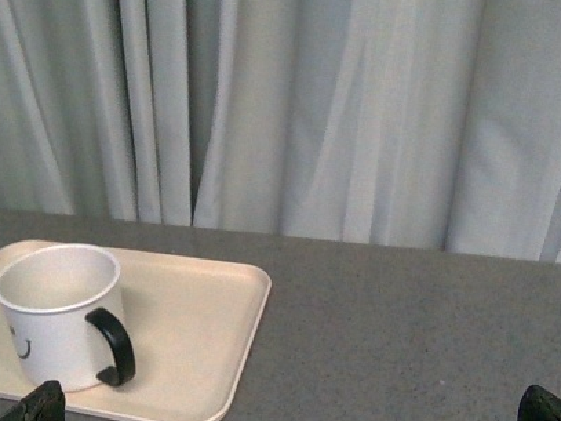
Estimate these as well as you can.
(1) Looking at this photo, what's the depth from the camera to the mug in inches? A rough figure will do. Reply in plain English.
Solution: Estimated at 18 inches.
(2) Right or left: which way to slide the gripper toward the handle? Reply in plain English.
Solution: Left, as far as I can tell.
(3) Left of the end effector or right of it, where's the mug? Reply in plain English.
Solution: Hmm, left.
